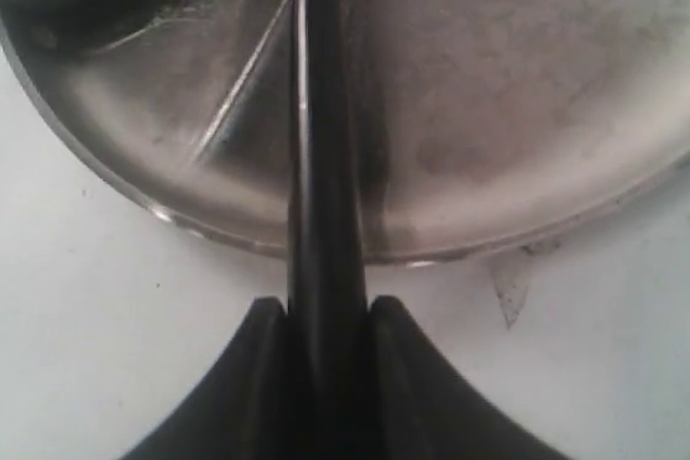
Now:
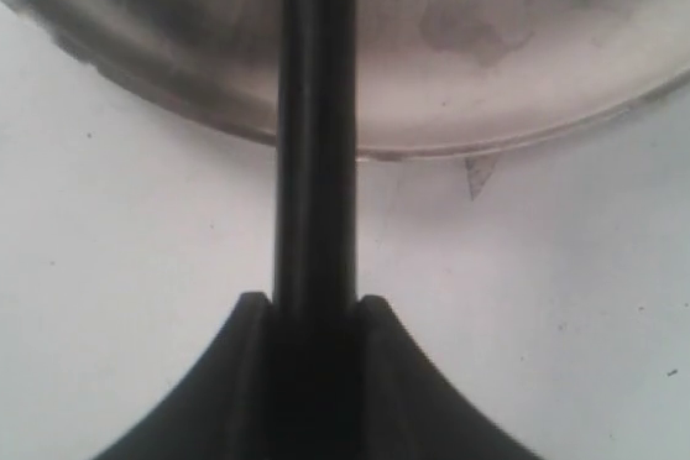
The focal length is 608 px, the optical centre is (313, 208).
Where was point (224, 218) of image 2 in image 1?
hidden
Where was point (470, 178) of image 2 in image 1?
[503, 307]
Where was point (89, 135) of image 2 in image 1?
[158, 285]
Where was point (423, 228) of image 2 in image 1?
[461, 357]
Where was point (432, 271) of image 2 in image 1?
hidden
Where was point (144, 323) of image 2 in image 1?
hidden
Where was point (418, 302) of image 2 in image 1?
hidden
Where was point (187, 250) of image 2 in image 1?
hidden
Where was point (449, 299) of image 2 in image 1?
hidden
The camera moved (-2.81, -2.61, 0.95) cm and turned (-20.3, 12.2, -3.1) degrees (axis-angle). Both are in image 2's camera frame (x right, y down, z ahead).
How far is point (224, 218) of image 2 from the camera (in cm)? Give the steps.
Match in image 1: hidden, so can't triangulate
Depth ≈ 17.1 cm
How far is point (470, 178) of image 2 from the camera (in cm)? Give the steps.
Match in image 1: (503, 307)
Lens distortion: small
Corrected for the turn = (503, 307) rotated by (20.3, -12.2, 3.1) degrees = (367, 95)
Disparity in x = 367 - 470 = -103 px
Pixels from centre = 367 - 313 = 54 px
Depth = (focal length × move right - pixels from centre × move ahead) / disparity = (608 × (-2.81) - 54 × 0.95) / (-103) = (-1708.48 - 51.3) / (-103) = -1759.78 / (-103) = 17.1 cm
